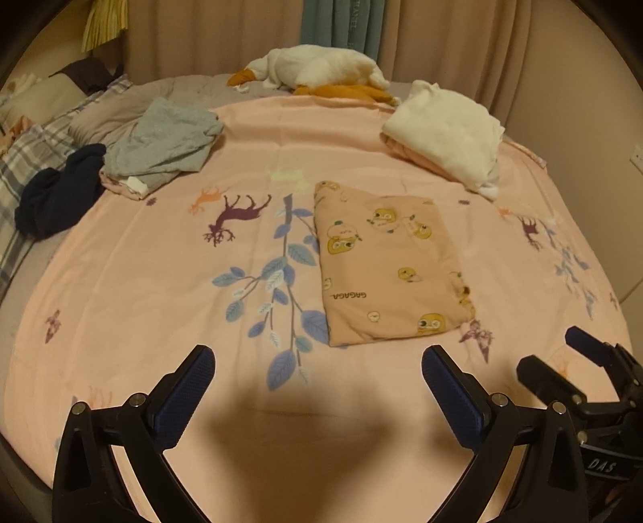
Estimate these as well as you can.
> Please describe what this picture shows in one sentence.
Two black robotic grippers are positioned over a bed with a peach-coloured sheet, on which several folded cloths and a white and orange plush item are lying.
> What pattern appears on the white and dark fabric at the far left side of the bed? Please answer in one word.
Plaid
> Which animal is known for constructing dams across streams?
The beaver
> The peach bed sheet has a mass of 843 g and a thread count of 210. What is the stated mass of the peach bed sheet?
843 g
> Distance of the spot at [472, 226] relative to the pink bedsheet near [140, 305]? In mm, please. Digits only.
528
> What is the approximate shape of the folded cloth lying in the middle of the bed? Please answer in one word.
Rectangular
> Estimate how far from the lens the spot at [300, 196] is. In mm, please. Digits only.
390
